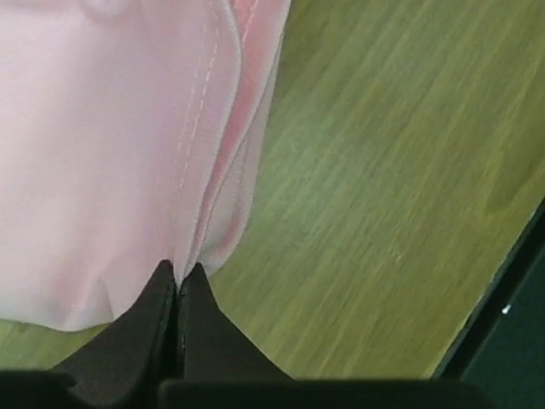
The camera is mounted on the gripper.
How far is the point at <211, 318> from me, looking through this camera? (in m) Tell me briefly.
=> Close to 0.104 m.
Quick one: depth of the point at <321, 286>? (in m) Answer in a sentence.
=> I'd say 0.212 m.
what is distance of the point at <125, 276> to the camera
(in m) Tell me briefly.
=> Approximately 0.167 m.
Which one is more distant from the lens: the point at <99, 188> or the point at <122, 325>? Answer in a sentence.
=> It's the point at <99, 188>.
The point at <38, 317> or the point at <496, 331>: which one is nearer the camera? Tell me briefly.
=> Closer: the point at <38, 317>
